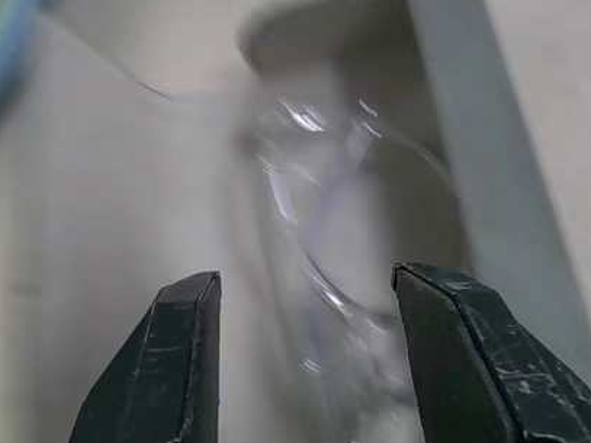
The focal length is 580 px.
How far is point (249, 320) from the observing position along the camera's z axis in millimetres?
144

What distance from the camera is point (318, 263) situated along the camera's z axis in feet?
0.46

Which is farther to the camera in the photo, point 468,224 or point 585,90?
point 585,90

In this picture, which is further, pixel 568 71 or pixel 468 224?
pixel 568 71

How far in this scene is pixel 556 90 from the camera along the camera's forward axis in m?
0.15

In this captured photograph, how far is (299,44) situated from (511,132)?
0.06 m

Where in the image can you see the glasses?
(344,212)

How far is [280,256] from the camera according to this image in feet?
0.47

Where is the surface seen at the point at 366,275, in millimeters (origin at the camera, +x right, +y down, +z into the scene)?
(17, 13, 138)

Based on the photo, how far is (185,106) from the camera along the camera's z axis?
0.16 meters

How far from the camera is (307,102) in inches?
6.01

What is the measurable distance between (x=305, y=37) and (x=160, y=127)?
0.158 feet

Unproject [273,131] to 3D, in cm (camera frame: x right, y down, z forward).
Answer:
(-0.6, -2.4, 15.3)

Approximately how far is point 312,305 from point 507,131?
2.27 inches

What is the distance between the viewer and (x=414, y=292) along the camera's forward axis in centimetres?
10.8

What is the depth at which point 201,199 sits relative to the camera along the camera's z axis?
0.512 ft

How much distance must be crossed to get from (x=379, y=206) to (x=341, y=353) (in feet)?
0.12

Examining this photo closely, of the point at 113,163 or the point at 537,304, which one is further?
the point at 113,163
